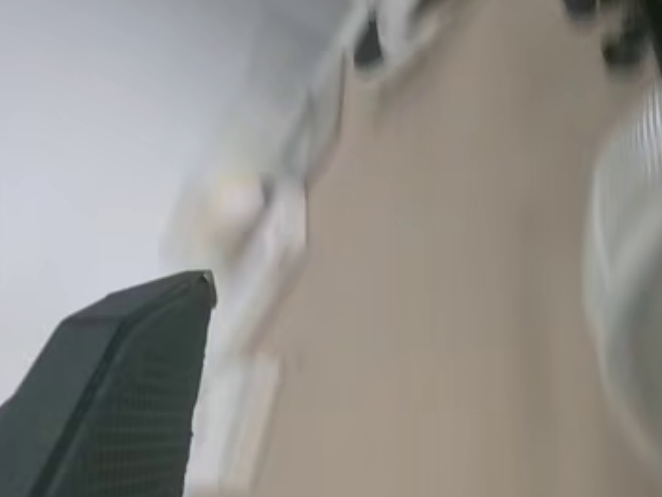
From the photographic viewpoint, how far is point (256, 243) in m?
0.68

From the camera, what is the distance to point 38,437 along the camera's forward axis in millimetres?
64

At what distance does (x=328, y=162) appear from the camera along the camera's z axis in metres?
0.66

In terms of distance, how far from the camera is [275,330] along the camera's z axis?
583 millimetres

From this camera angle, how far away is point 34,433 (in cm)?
6.5

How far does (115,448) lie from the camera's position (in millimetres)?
71

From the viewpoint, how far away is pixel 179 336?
0.09 metres

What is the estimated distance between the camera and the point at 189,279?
9.6 centimetres

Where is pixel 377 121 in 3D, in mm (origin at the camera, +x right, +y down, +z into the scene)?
(36, -98, 574)

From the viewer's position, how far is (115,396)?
0.07 meters
